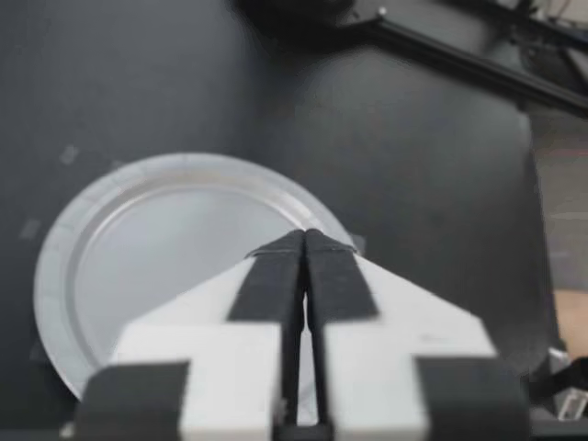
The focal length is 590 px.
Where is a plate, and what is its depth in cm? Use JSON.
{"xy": [102, 231], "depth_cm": 45.6}
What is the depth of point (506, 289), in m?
0.567
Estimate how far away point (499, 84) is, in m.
0.761
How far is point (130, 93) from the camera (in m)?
0.548
